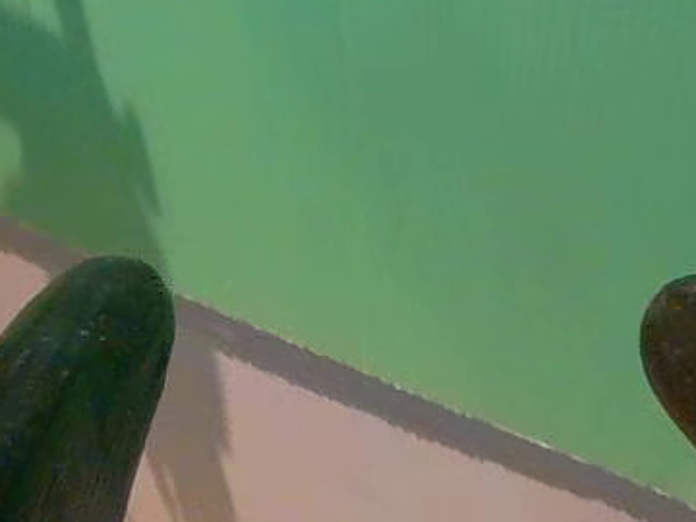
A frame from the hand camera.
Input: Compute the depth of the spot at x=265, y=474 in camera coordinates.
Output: 18in
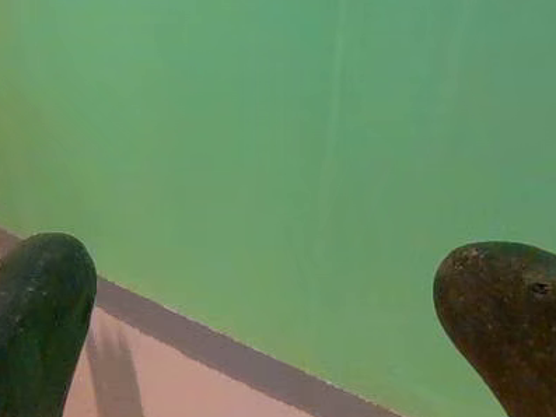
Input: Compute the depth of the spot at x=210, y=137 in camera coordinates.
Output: 12in
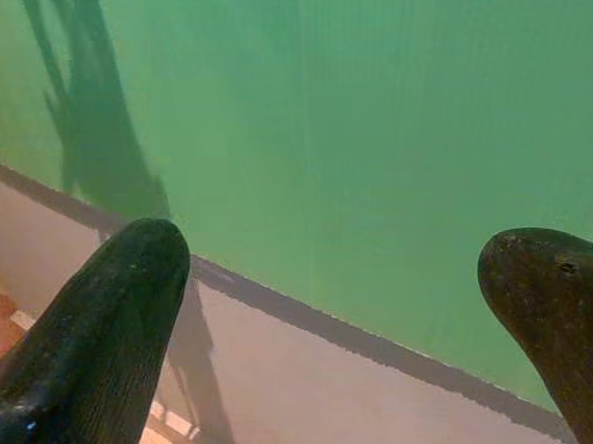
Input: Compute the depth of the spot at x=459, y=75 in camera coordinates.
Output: 6in
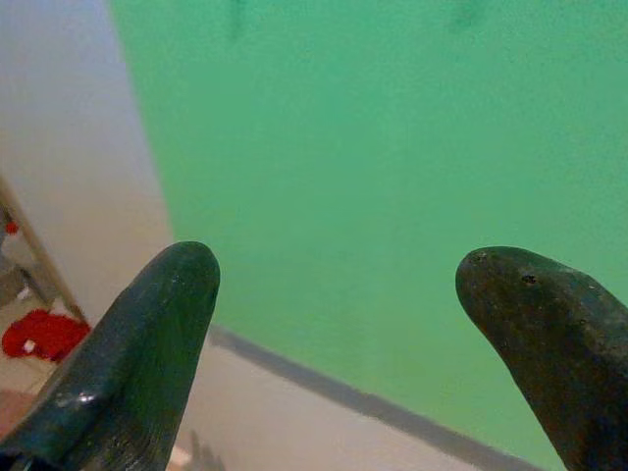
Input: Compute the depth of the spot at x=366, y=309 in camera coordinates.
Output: 10in
